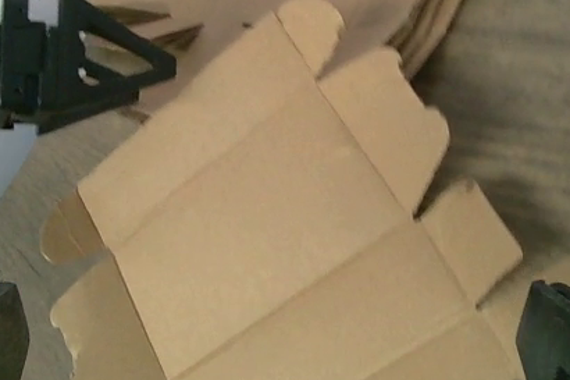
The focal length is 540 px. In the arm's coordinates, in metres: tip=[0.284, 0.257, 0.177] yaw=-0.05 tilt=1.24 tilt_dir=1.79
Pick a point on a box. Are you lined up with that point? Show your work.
Box: pixel (295, 244)
Spot straight below the gripper: below the picture
Error right in the picture ≈ -0.095 m
Error up in the picture ≈ 0.105 m
Picture right, in the arm's axes = (cos(yaw), sin(yaw)) = (cos(-0.05), sin(-0.05)) = (0.999, -0.050)
Picture up, in the arm's axes = (-sin(yaw), cos(yaw)) = (0.050, 0.999)
Move = error right × picture right + error up × picture up = -0.095 × (0.999, -0.050) + 0.105 × (0.050, 0.999) = (-0.090, 0.110) m
Goal = tip + move = (0.284, 0.257) + (-0.090, 0.110) = (0.194, 0.367) m
Distance to move = √((-0.090)² + 0.110²) = 0.142 m
Lined up (within 0.02 m)? 0.142 ≥ 0.02, so no
